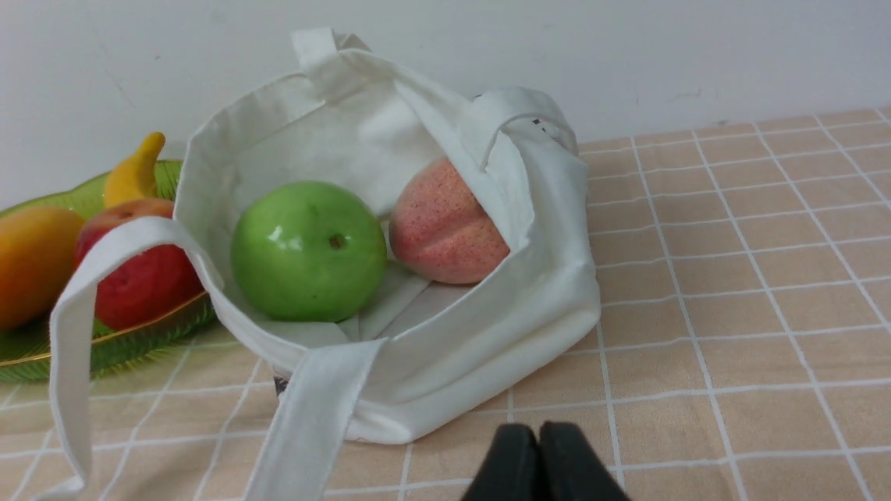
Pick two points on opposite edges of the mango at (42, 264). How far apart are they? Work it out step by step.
Real size ≈ 7.4 cm
Endpoints: (42, 206), (42, 314)
Size in the image = 314 − 206 = 108 px
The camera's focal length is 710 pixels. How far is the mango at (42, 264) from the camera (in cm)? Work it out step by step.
Distance = focal length × real size ÷ size in the image = 710 × 7.4 ÷ 108 = 48.6 cm
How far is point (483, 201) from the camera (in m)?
0.364
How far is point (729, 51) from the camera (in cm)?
55.5
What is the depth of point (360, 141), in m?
0.419
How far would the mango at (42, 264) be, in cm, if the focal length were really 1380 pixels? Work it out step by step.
Distance = focal length × real size ÷ size in the image = 1380 × 7.4 ÷ 108 = 94.6 cm
